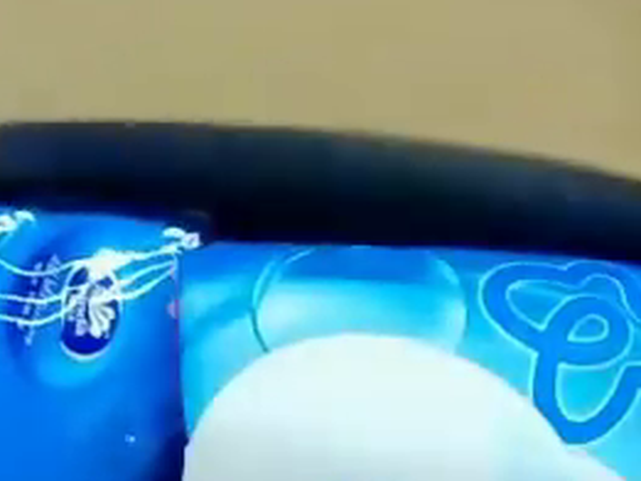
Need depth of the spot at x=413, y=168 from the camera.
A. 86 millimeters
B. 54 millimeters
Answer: A.
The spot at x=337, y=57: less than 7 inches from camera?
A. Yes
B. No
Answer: A.
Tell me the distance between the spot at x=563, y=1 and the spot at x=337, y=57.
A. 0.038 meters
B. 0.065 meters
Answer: B.
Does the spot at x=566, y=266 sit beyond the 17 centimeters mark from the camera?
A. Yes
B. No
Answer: B.
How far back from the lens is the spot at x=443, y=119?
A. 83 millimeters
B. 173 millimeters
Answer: A.
